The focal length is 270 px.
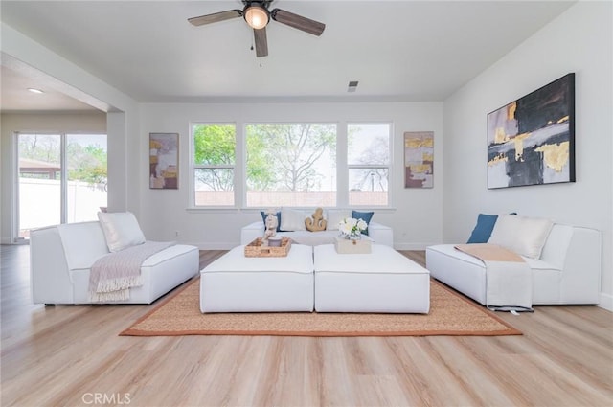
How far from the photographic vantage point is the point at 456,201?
14.9ft

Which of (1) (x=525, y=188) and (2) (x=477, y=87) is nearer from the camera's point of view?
(1) (x=525, y=188)

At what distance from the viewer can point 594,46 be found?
231 centimetres

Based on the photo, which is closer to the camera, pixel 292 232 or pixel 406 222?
pixel 292 232

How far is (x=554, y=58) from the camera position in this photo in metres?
2.70

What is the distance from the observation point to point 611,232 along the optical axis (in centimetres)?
219

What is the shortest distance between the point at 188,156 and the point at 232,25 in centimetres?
290

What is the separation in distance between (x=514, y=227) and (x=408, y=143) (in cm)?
268

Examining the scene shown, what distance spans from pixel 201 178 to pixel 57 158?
131 inches

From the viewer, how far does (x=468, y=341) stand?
5.78 ft

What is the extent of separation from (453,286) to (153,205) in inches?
199

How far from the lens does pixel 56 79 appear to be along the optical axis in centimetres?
336

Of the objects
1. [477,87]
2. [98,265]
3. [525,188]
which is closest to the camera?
[98,265]

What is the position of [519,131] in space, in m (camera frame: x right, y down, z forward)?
(2.46, -0.83, 3.09)

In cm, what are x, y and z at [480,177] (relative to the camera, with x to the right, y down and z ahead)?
(255, -38, 393)

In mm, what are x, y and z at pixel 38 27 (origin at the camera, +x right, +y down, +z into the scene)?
(-2792, -1838, 2793)

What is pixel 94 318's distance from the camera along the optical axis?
2.13 meters

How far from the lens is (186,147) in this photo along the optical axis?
5.05 m

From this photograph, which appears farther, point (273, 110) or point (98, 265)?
point (273, 110)

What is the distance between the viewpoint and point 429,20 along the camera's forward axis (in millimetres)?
2652

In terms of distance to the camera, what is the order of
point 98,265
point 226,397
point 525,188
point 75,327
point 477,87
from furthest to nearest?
1. point 477,87
2. point 525,188
3. point 98,265
4. point 75,327
5. point 226,397

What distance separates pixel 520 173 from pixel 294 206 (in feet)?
11.1

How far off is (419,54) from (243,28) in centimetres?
210
